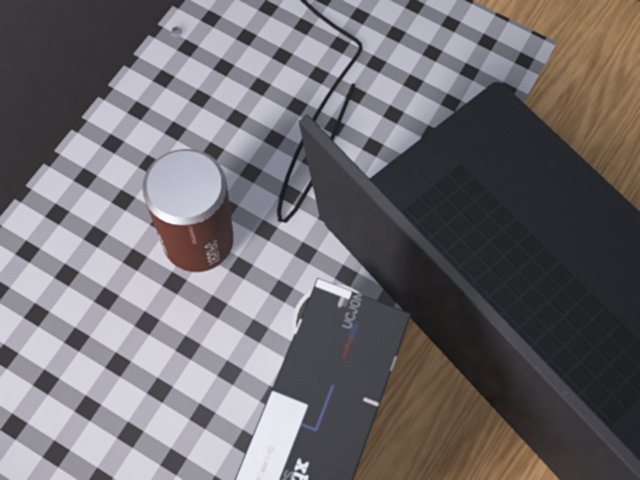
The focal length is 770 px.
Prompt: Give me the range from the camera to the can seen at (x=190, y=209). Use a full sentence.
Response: Relative to the camera, the can seen at (x=190, y=209) sits at a depth of 0.600 m.

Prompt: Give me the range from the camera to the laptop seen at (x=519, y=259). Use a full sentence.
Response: Relative to the camera, the laptop seen at (x=519, y=259) sits at a depth of 0.717 m.

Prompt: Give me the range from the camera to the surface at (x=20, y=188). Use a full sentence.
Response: Relative to the camera, the surface at (x=20, y=188) sits at a depth of 1.258 m.

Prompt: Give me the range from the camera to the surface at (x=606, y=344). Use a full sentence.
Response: Relative to the camera, the surface at (x=606, y=344) sits at a depth of 0.692 m.

